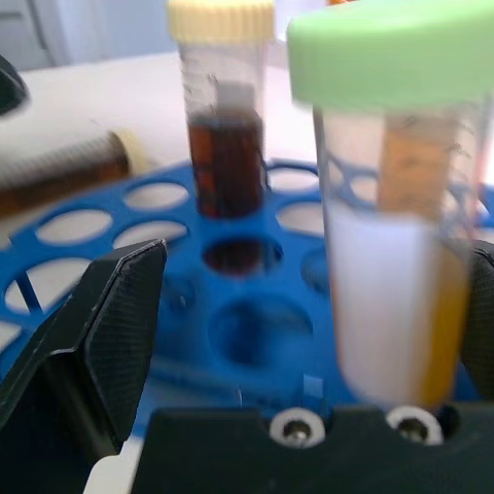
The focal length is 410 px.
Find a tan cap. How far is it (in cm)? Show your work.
Position in the image: (198, 21)
Edge pixels: (169, 22), (273, 22)
Size in pixels = 273 - 169 = 104 px
Real size ≈ 3.0 cm
Distance from the camera = focal length × real size / size in pixels = 410 × 3.0 / 104 = 11.8 cm
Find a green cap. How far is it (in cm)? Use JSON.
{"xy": [364, 54], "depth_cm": 5.7}
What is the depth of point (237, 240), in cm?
15.5
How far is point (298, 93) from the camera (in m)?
0.07
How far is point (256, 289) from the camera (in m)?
0.13
